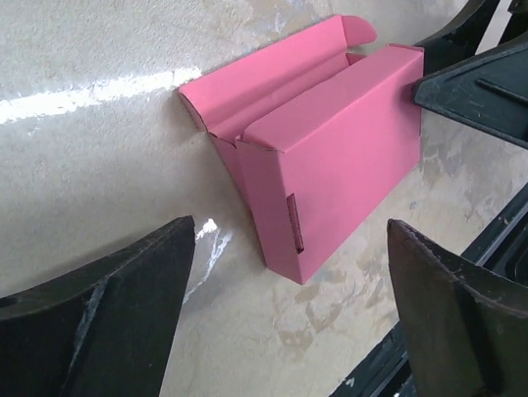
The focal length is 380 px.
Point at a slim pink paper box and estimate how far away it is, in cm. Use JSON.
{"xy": [311, 122], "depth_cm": 16.9}
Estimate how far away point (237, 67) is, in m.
0.20
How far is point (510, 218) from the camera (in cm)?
43.0
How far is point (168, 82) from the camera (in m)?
0.17
